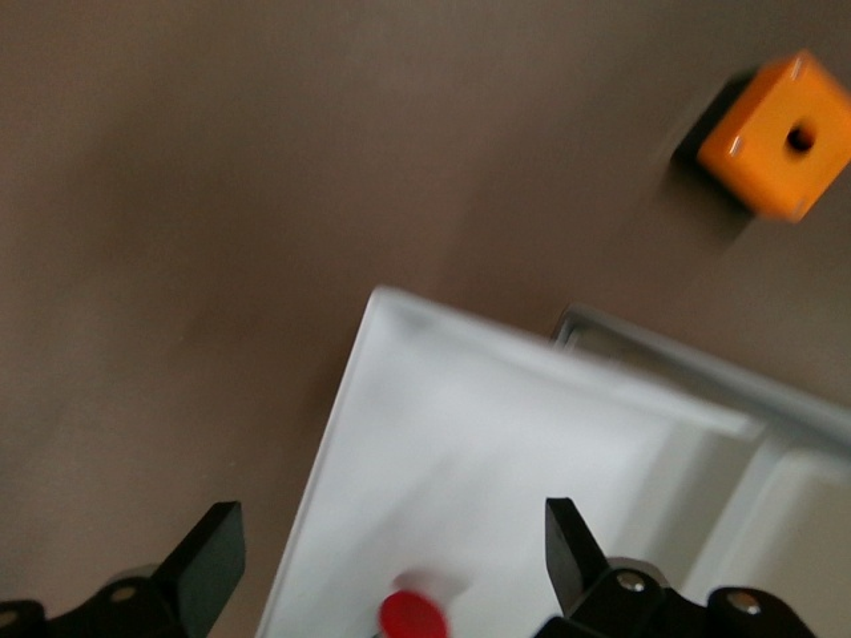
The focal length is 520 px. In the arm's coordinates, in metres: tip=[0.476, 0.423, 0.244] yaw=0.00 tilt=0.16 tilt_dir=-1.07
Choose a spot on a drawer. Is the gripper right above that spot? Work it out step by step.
Drawer: pixel (399, 439)
Where the gripper would land: (389, 391)
Offset right in the picture ≈ 0.005 m
Offset up in the picture ≈ -0.026 m
Picture right, in the arm's axes = (cos(yaw), sin(yaw)) = (cos(0.00), sin(0.00)) = (1.000, 0.000)
Picture up, in the arm's axes = (-sin(yaw), cos(yaw)) = (0.000, 1.000)
Move = offset right * picture right + offset up * picture up = 0.005 * (1.000, 0.000) + (-0.026) * (0.000, 1.000) = (0.005, -0.026) m
New position = tip + move = (0.476, 0.423) + (0.005, -0.026) = (0.481, 0.397) m
Distance to move = sqrt(0.005^2 + (-0.026)^2) = 0.026 m
Lined up (within 0.02 m)? 0.026 >= 0.02, so no
